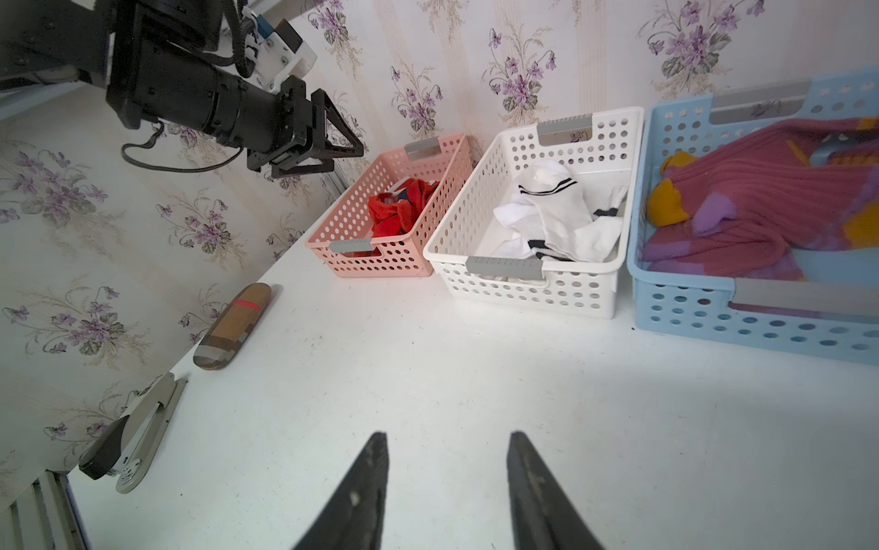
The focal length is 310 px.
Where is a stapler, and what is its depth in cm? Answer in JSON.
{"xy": [133, 438], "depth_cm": 41.1}
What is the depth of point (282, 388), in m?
0.42
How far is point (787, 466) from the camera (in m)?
0.20
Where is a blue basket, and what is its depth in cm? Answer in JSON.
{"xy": [690, 319], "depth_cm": 25.8}
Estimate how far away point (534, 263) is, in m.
0.29
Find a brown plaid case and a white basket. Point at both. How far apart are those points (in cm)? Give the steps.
Brown plaid case: pixel (232, 326), depth ≈ 51.1 cm
White basket: pixel (523, 289), depth ≈ 33.1 cm
Offset across the image ≈ 44.1 cm
Depth offset = 51.1 − 33.1 = 18.0 cm
Distance = √(offset across the image² + depth offset²) = √(44.1² + 18.0²) = 47.6 cm
